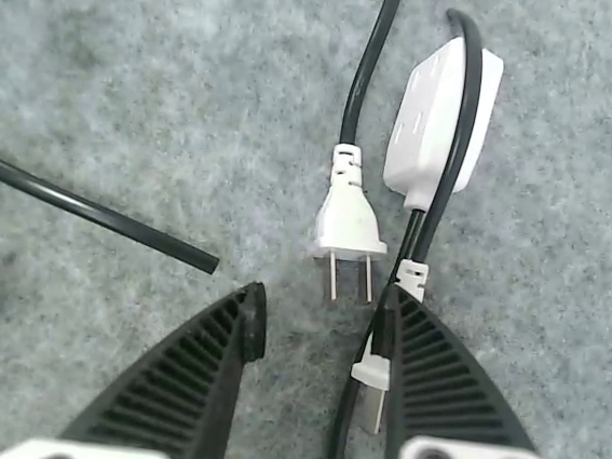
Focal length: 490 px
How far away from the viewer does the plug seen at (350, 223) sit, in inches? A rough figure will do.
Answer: 6 inches
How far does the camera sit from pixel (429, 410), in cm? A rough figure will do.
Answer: 9 centimetres
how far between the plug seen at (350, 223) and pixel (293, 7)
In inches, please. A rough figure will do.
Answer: 3 inches
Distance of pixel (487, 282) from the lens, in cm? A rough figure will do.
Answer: 17 centimetres
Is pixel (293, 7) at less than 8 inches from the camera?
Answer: yes
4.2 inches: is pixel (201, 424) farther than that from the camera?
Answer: no
